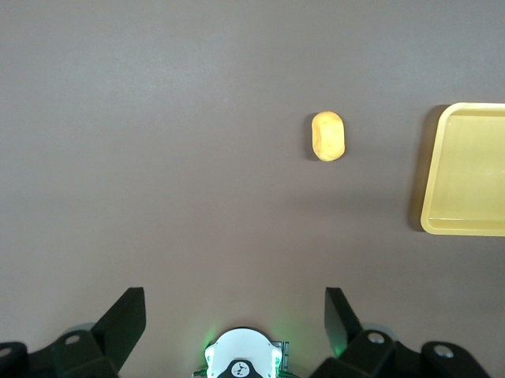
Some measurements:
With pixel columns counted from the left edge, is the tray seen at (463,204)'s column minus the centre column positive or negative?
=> positive
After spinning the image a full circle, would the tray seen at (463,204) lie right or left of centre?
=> right
